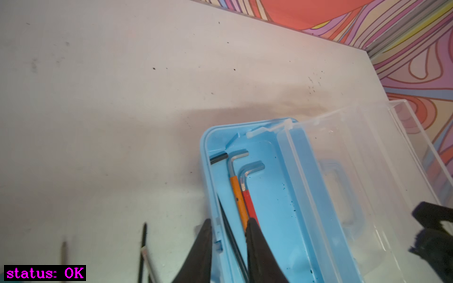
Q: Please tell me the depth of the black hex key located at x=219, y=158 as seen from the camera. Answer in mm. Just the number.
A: 242
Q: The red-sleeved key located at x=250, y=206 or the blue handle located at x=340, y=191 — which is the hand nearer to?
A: red-sleeved key
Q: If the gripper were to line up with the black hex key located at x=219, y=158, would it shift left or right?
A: left
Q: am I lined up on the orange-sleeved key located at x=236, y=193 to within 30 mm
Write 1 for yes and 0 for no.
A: 0
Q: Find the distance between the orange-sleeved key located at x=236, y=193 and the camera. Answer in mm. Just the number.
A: 232
